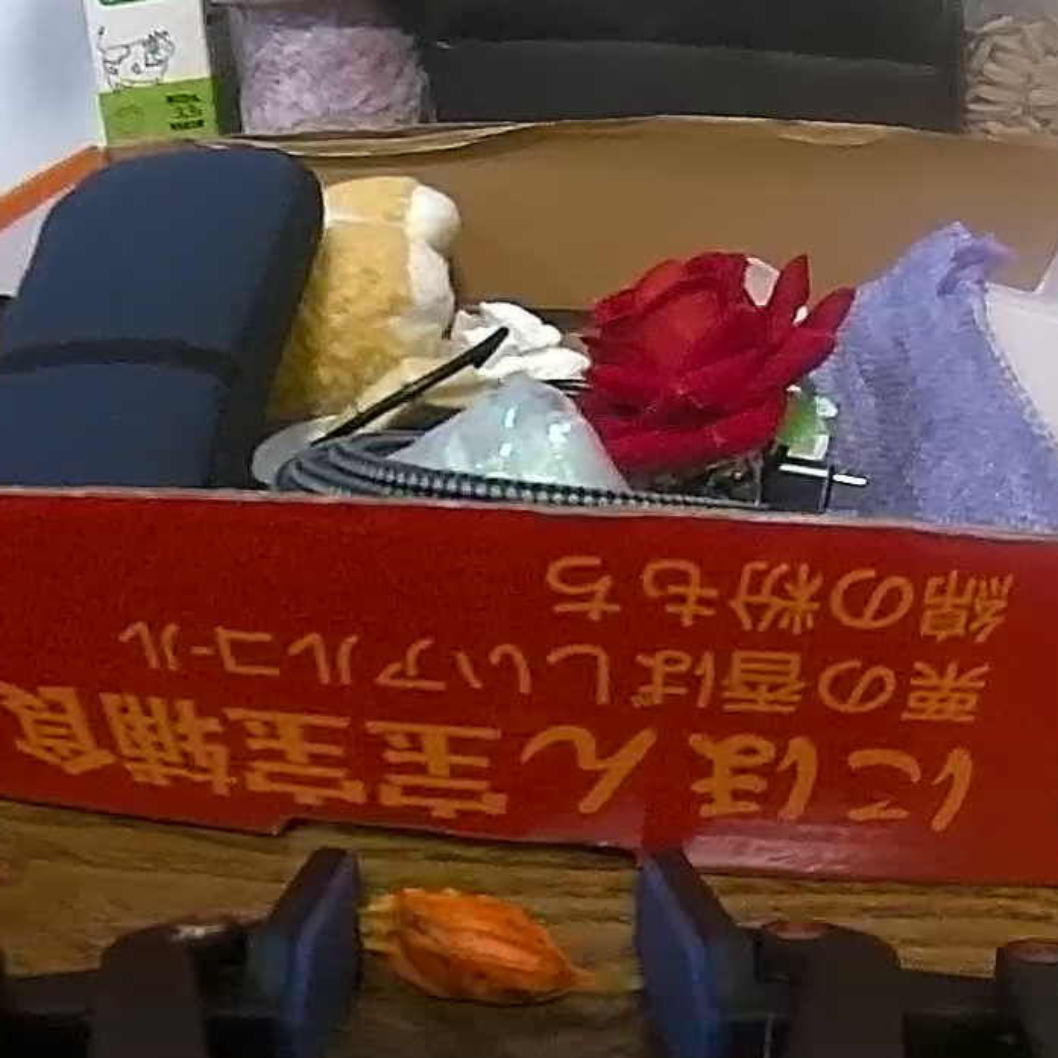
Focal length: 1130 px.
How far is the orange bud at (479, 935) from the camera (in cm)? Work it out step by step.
True size: about 1.6 cm
Edge pixels: (472, 1002), (485, 894)
Apparent size = sqrt((485 - 472)^2 + (1002 - 894)^2) = 109 px
Depth = focal length * true size / apparent size = 1130 * 1.6 / 109 = 16.6 cm
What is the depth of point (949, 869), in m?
0.166
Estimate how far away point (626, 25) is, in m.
0.500
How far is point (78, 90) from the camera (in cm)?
71.4
